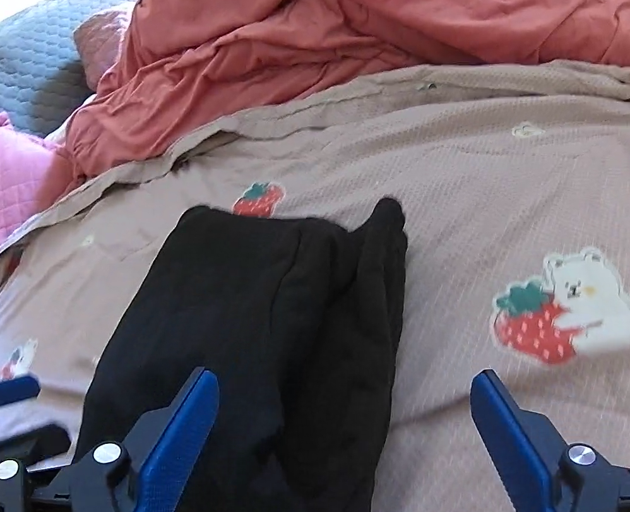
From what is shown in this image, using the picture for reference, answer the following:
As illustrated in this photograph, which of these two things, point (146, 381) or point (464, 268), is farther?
point (464, 268)

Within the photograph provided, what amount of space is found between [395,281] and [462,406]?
8.8cm

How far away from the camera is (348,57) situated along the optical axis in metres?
0.51

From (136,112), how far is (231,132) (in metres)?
0.21

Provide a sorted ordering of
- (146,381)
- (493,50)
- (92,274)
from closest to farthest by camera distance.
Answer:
1. (146,381)
2. (493,50)
3. (92,274)

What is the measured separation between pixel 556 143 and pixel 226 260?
1.006ft

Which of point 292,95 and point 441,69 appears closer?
point 441,69

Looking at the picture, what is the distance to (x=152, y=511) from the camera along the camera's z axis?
62mm

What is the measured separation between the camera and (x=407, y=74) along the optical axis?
0.40m

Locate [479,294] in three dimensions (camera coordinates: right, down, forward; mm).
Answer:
(103, 24, 227)

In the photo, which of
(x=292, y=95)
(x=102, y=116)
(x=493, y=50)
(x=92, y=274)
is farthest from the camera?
(x=102, y=116)

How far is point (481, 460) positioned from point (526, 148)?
0.915 ft

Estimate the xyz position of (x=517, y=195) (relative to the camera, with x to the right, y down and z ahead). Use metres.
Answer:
(0.159, -0.050, 0.274)

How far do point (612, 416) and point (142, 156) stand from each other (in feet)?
2.15

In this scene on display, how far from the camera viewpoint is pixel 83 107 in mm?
660

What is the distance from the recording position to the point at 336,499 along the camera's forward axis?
148mm

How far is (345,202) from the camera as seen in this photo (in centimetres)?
34.5

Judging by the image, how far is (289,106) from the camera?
49.0cm

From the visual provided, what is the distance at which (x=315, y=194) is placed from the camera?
1.213 ft

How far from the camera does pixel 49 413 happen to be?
0.30 meters

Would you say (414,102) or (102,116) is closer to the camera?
(414,102)

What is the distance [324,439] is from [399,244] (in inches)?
5.36

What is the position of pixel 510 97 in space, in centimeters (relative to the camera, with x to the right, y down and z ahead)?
(20.1, -16.9, 34.5)
